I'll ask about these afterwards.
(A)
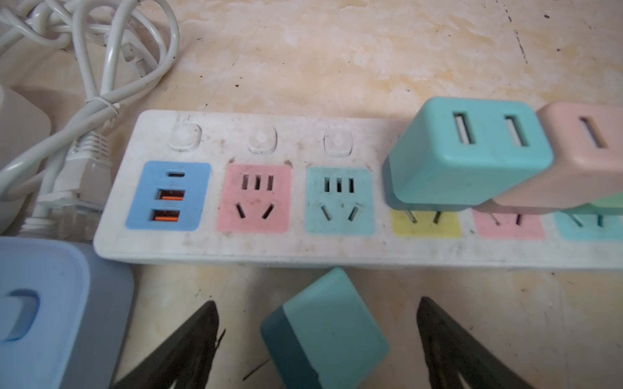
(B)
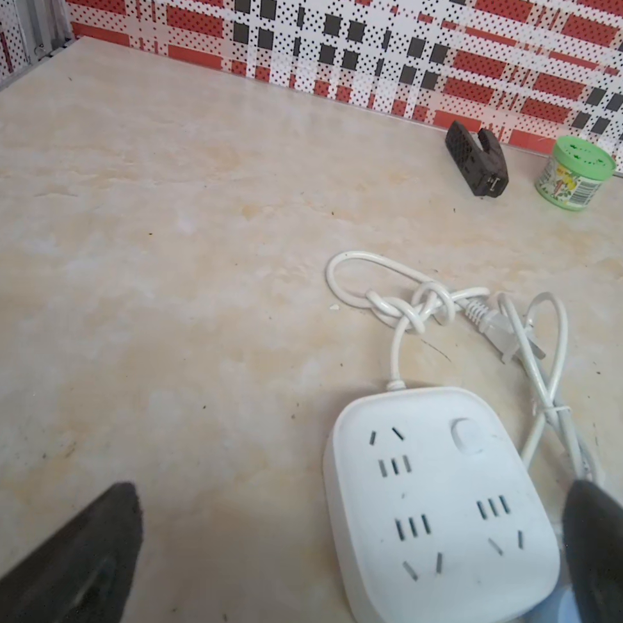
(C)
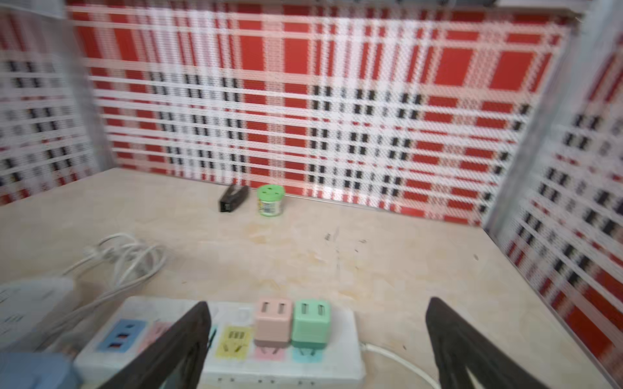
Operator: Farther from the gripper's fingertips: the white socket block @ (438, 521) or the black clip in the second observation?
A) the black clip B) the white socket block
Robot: A
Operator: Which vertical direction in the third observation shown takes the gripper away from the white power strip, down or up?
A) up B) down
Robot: A
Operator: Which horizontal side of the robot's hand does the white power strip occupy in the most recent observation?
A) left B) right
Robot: A
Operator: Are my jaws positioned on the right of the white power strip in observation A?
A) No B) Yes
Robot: B
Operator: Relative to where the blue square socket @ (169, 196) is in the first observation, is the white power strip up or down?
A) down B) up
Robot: B
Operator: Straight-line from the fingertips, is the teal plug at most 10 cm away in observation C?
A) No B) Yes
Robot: A
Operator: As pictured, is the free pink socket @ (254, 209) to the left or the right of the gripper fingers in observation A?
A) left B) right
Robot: A
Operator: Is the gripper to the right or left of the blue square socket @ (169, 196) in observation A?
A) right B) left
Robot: A
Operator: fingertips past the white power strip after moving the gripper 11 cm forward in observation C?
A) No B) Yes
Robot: B
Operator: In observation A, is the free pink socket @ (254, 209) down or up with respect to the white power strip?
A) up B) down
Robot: B
